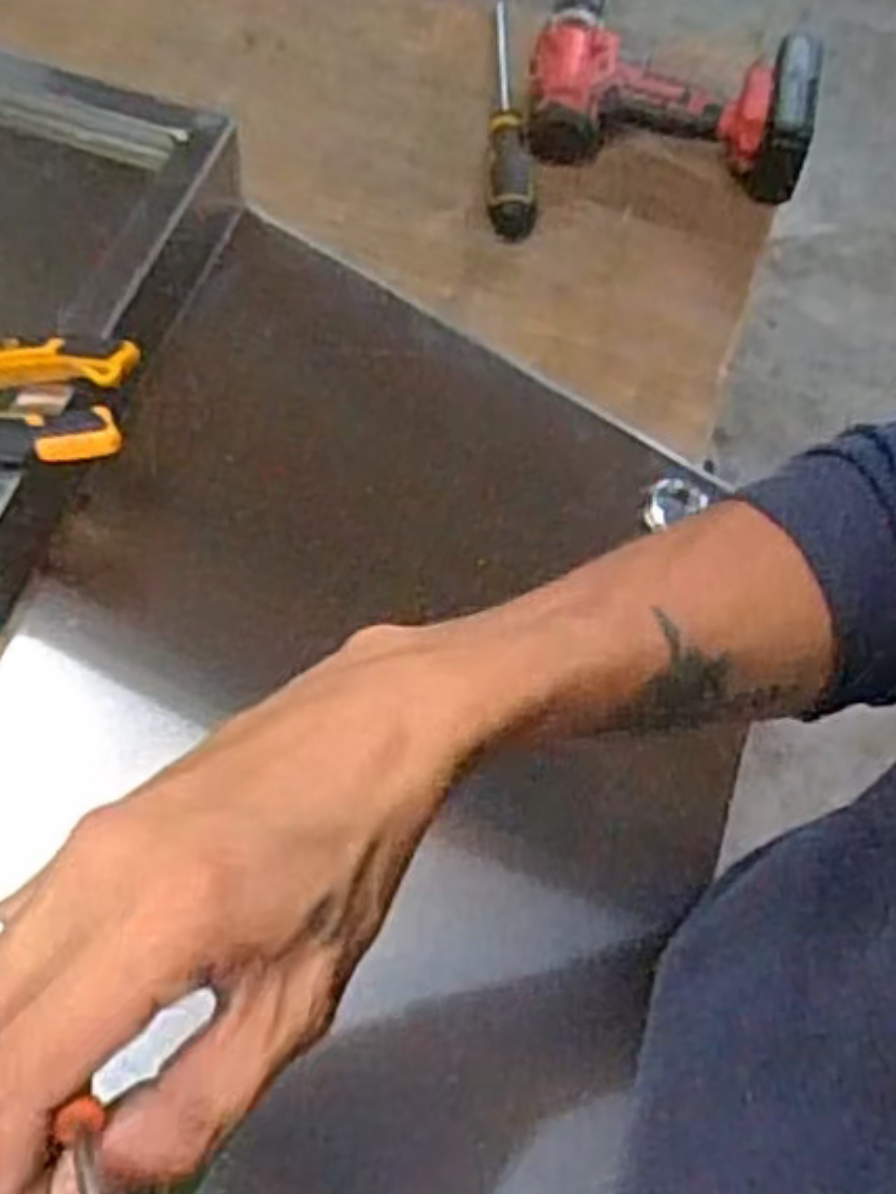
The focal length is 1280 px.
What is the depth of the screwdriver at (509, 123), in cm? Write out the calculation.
Opposite edges: (505, 4), (505, 242)
True span across the line of sight ≈ 17.7 cm
Span in pixels = 242 - 4 = 238 px
Distance = focal length · true span / span in pixels = 1280 · 17.7 / 238 = 95.2 cm
